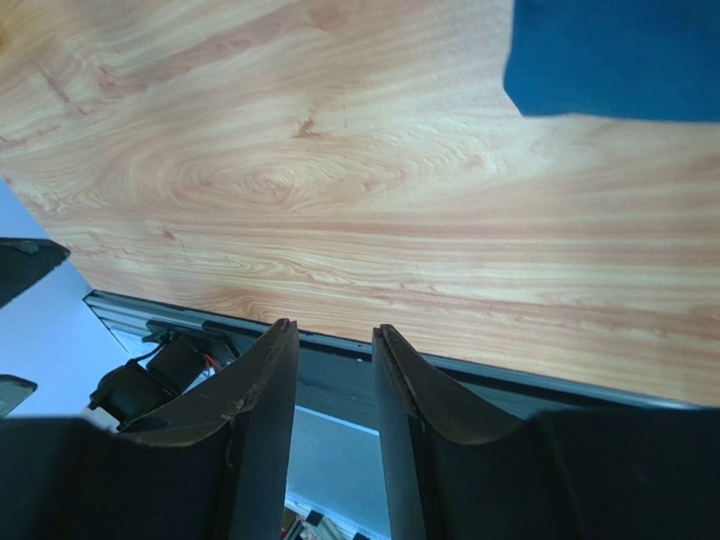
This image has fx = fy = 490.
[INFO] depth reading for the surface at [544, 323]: 31.5cm
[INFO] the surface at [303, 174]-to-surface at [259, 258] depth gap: 10.3cm
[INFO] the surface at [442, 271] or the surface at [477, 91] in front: the surface at [477, 91]
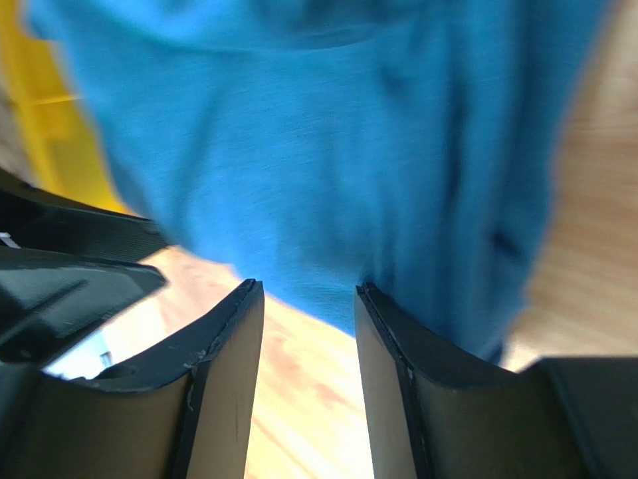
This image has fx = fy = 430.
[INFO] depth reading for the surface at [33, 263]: 18.8cm
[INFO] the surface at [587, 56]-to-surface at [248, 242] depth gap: 6.5cm
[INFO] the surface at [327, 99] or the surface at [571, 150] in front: the surface at [571, 150]
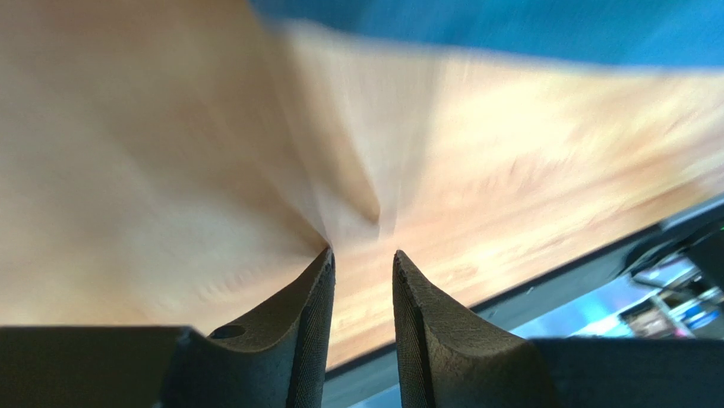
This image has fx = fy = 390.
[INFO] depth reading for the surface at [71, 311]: 11.6cm
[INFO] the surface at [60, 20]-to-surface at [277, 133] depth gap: 3.5cm
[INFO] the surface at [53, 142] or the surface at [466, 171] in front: the surface at [53, 142]
